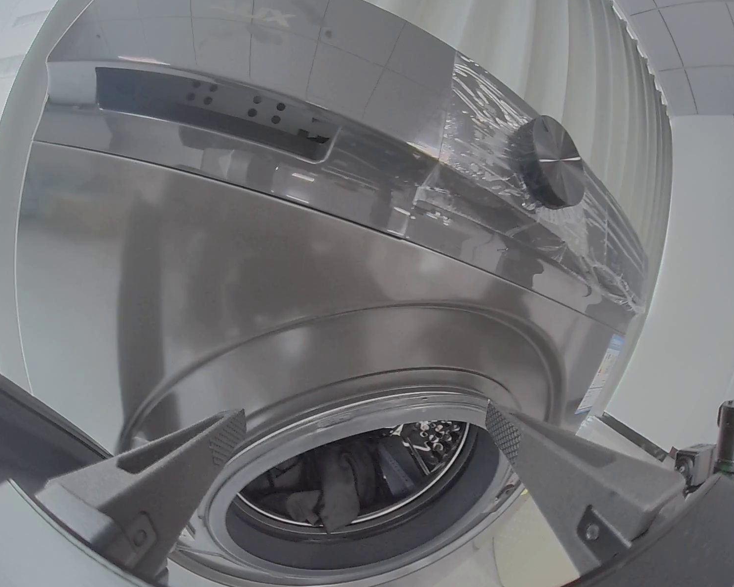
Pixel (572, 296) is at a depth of 0.174 m.
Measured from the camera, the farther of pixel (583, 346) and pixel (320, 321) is pixel (583, 346).
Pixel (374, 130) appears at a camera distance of 0.096 m.
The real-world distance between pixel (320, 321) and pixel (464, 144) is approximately 0.113 m.
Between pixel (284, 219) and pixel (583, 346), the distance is 0.284 m.
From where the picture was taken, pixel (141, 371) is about 0.105 m away.
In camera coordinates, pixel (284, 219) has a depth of 0.104 m.
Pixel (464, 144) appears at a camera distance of 0.111 m.
